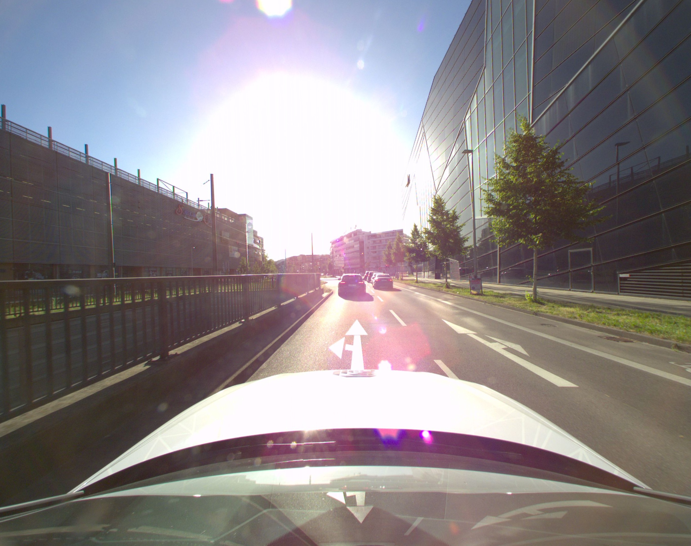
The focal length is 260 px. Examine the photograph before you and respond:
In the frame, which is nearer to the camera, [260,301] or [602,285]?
[260,301]

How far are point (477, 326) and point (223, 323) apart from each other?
648 centimetres

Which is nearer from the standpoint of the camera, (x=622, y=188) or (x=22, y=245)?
(x=622, y=188)

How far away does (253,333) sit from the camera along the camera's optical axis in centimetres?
553

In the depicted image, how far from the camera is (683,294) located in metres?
9.28

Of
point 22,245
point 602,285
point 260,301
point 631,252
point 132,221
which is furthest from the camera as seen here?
point 132,221

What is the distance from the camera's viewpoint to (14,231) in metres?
35.0

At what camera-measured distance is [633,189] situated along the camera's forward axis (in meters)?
10.7

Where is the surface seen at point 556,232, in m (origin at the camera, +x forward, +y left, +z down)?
(9.72, -7.75, -1.43)

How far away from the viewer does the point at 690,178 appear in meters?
8.90

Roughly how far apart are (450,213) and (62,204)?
57.1 meters

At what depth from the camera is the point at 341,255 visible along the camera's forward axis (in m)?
58.1

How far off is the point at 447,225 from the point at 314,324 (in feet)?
52.6

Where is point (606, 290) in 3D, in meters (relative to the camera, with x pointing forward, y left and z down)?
(12.07, -11.97, 0.88)

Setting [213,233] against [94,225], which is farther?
[94,225]

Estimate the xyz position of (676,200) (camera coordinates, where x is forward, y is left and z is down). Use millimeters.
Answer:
(9355, -11800, -2523)

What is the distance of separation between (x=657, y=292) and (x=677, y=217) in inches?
110

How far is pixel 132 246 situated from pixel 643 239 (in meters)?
70.9

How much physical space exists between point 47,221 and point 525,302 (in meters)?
60.6

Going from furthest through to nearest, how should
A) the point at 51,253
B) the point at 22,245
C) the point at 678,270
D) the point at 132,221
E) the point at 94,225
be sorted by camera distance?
the point at 132,221 → the point at 94,225 → the point at 51,253 → the point at 22,245 → the point at 678,270

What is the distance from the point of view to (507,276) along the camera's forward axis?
787 inches

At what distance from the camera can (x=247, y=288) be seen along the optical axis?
5.70 metres

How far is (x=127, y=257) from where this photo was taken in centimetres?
5216
